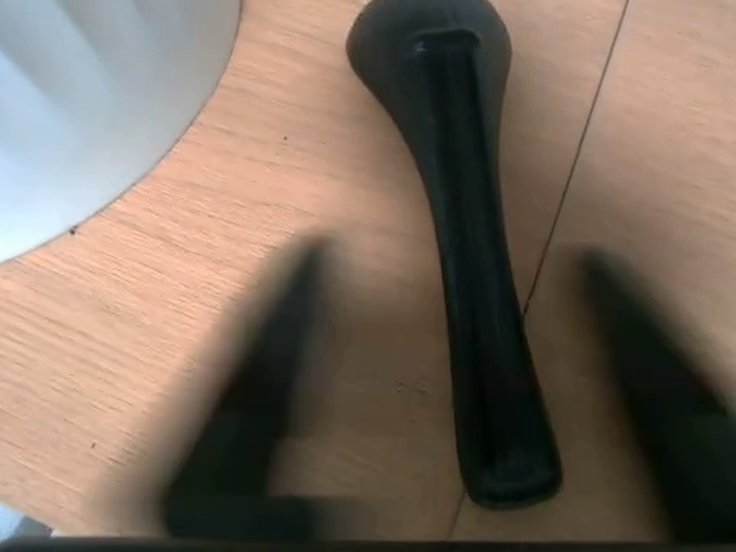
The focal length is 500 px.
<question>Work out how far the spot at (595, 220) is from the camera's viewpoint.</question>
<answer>About 14.6cm.</answer>
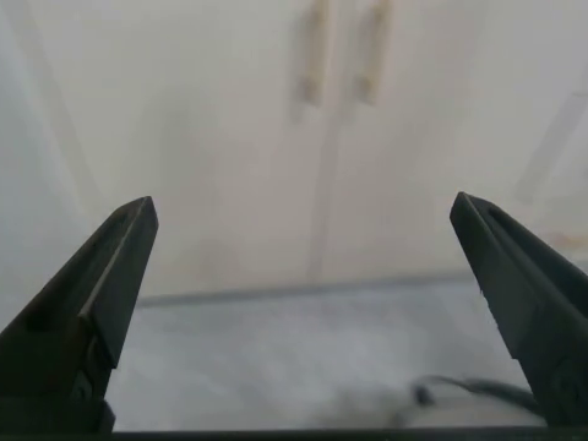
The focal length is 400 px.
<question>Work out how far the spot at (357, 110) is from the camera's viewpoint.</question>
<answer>About 61.2cm.</answer>
